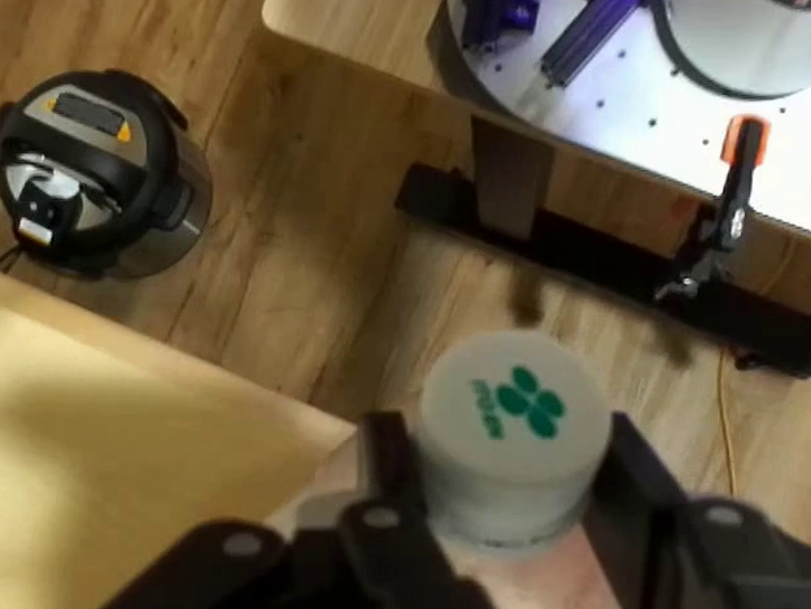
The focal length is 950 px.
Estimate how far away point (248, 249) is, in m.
1.58
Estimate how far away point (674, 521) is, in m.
0.13
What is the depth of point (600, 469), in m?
0.15
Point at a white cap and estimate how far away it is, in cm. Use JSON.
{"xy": [513, 412], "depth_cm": 15.1}
